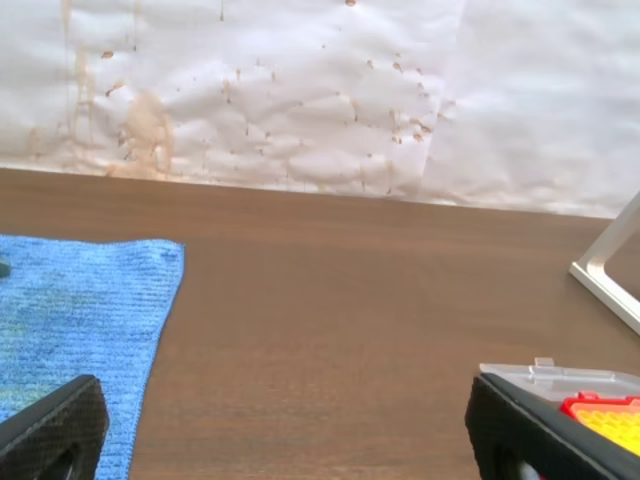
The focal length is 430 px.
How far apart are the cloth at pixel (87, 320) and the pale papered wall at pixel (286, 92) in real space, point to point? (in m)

about 0.377m

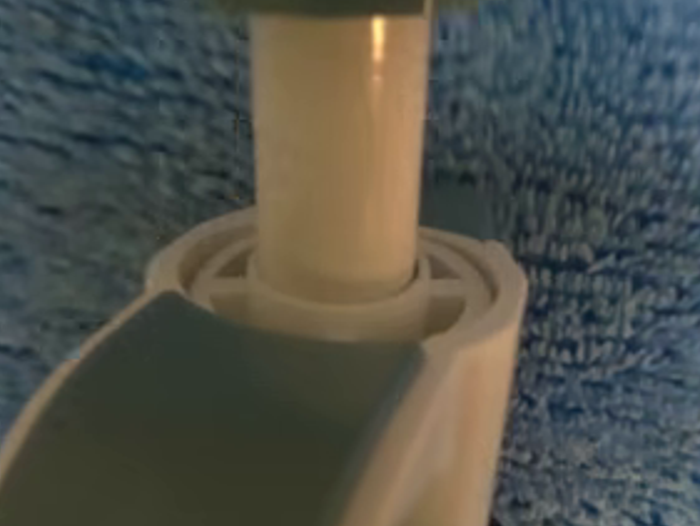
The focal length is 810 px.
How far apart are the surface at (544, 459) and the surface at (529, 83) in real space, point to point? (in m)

about 0.048m

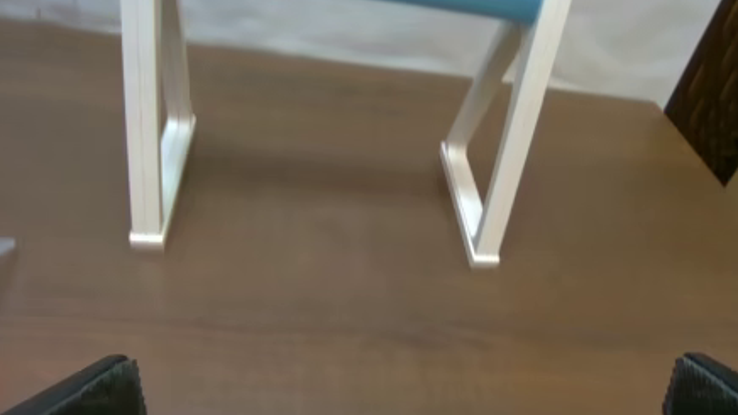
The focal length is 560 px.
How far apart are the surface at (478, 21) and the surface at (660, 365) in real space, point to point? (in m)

about 0.464m

